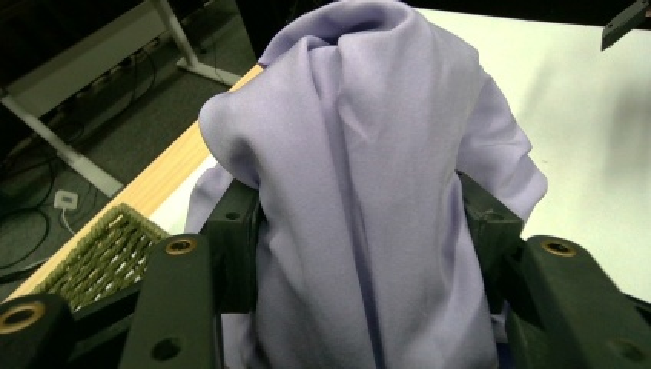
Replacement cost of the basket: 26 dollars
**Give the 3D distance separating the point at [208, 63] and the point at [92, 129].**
They're about 0.683 metres apart.

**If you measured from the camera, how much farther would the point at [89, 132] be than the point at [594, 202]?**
1.335 metres, approximately.

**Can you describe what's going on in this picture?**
A pale purple cloth is bunched up between the dark jaws of a gripper, above a white tabletop with a light wooden edge. A green woven basket sits at the left, and beyond the table there is a dark carpeted floor with cables and a pale metal frame.

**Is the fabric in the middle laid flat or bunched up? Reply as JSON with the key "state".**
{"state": "bunched up"}

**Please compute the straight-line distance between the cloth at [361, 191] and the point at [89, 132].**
About 1.999 metres apart.

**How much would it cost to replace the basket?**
Replacing the basket would cost 26 dollars.

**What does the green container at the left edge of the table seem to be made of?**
It seems to be woven from a twisted, rope-like natural fibre.

